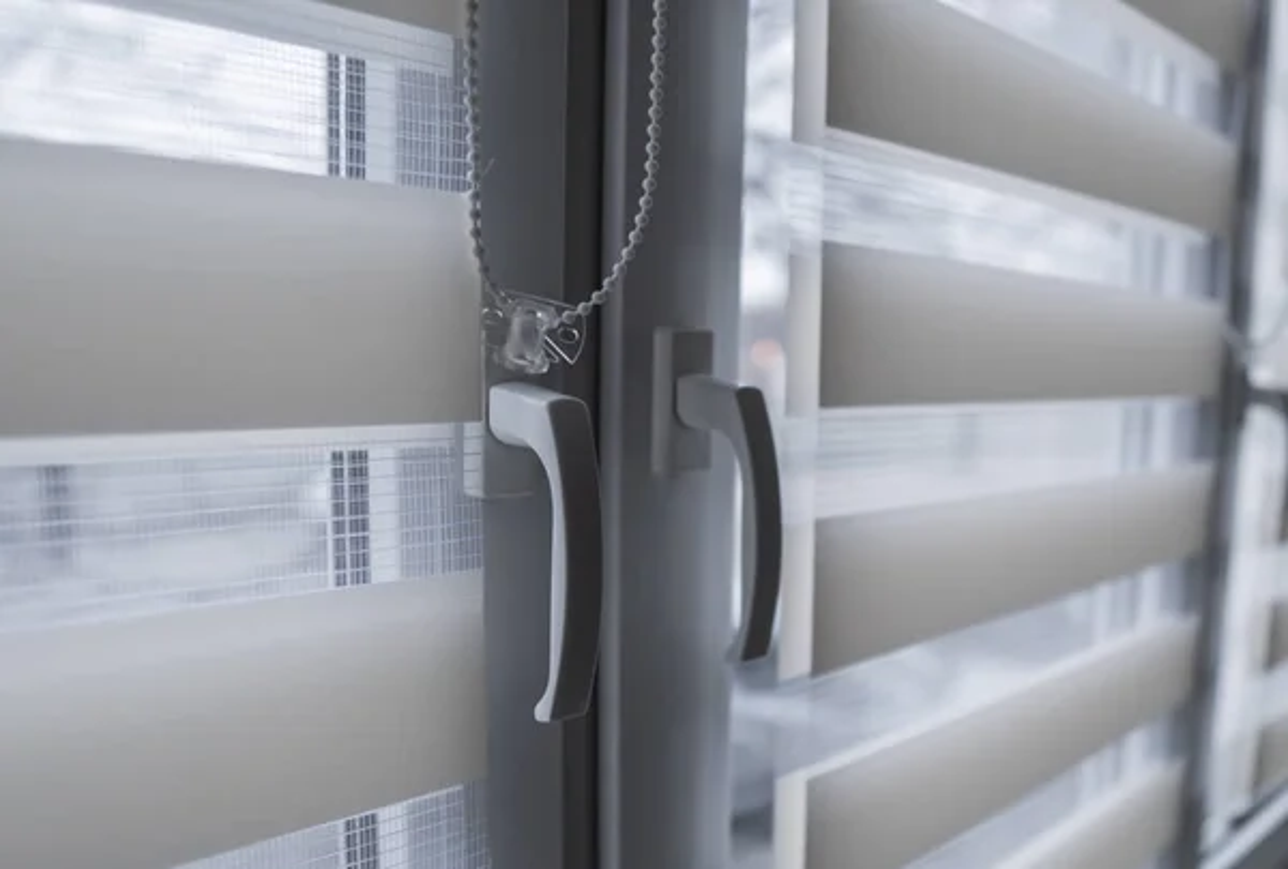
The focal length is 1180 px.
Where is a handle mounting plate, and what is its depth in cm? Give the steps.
Position in the image: (664, 400)
Edge pixels: (672, 475), (681, 329)
Apparent size = √((681 - 672)² + (475 - 329)²) = 146 px
Physical size ≈ 6.6 cm
Distance = focal length × physical size / apparent size = 1180 × 6.6 / 146 = 53.3 cm
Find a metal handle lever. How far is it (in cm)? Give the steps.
Position in the image: (569, 531)
Edge pixels: (544, 389), (582, 711)
Apparent size = √((582 - 544)² + (711 - 389)²) = 324 px
Physical size ≈ 12.3 cm
Distance = focal length × physical size / apparent size = 1180 × 12.3 / 324 = 44.8 cm
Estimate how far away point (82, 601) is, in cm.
42.6
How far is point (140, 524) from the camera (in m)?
0.433
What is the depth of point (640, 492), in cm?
54.0
